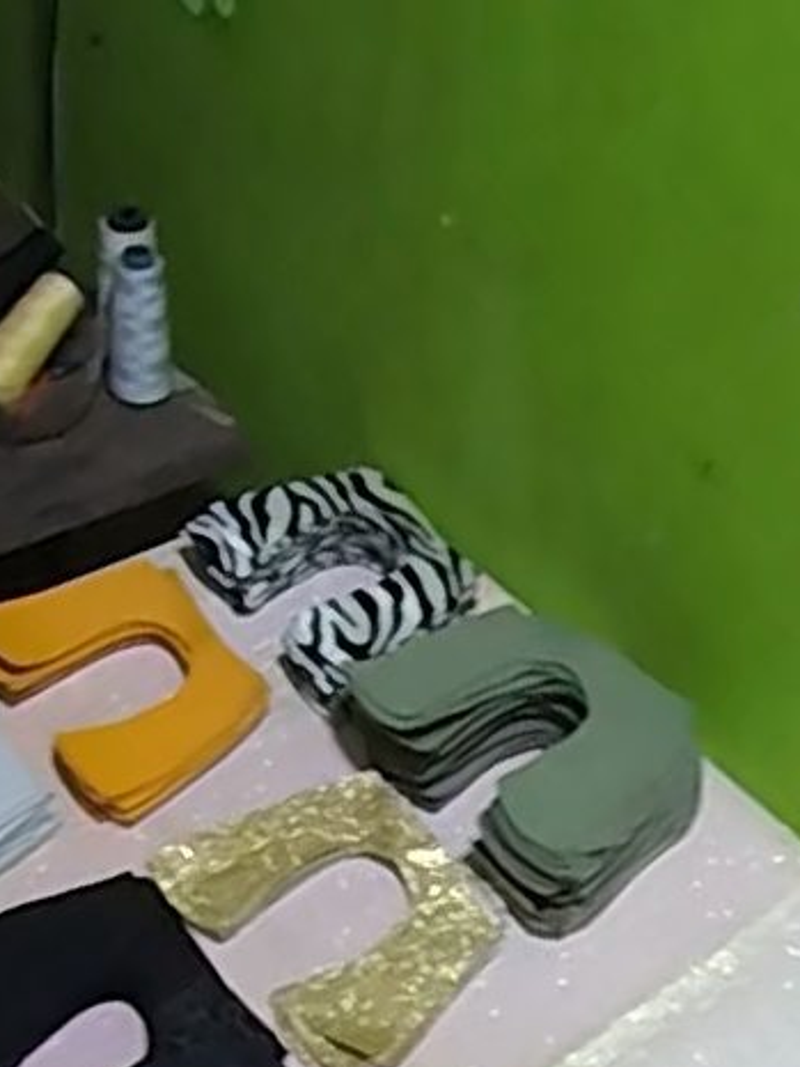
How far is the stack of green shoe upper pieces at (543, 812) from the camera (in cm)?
78.9
